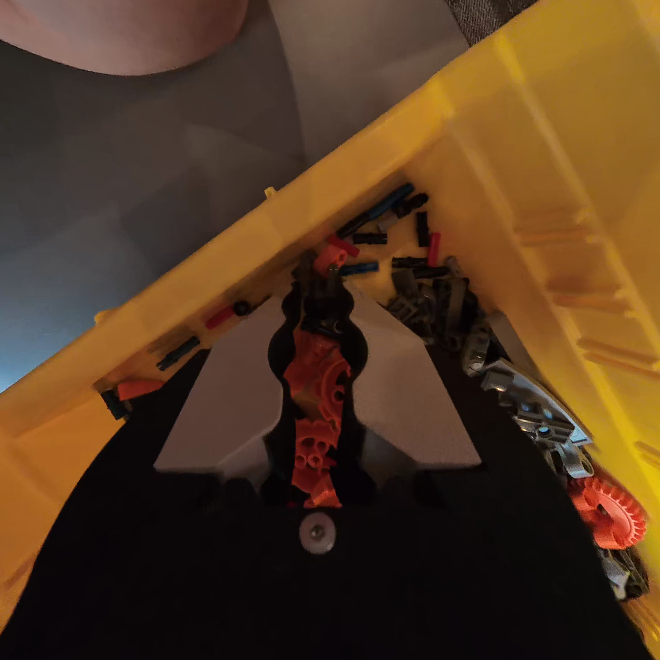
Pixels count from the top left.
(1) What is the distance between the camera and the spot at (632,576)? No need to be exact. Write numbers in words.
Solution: seventeen centimetres
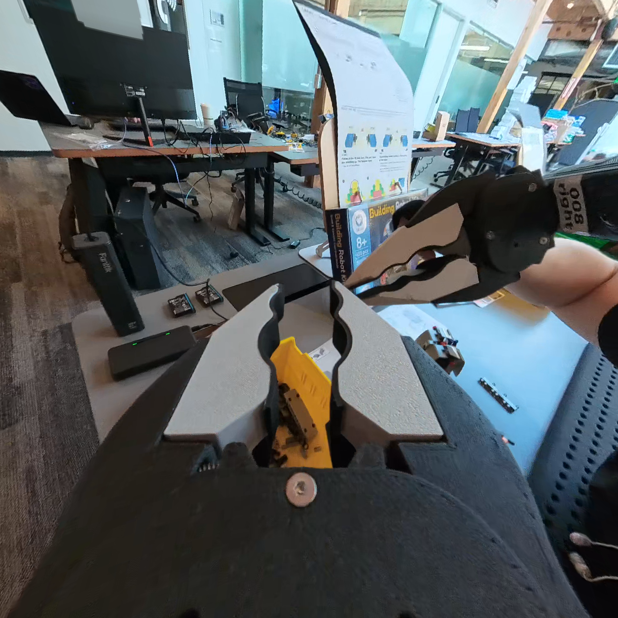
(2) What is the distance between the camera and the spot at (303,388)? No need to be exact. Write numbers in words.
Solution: thirty-eight centimetres
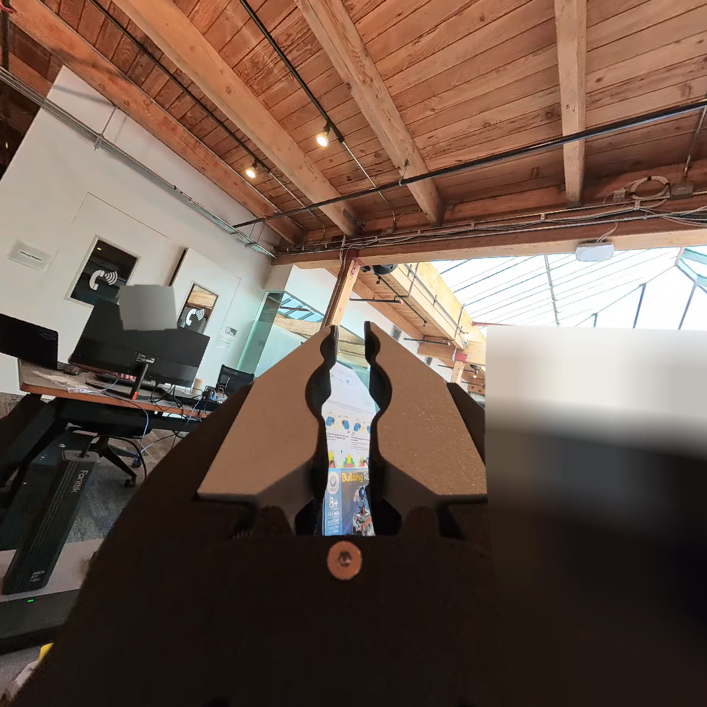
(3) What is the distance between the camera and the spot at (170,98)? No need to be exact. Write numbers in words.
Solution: three hundred twelve centimetres
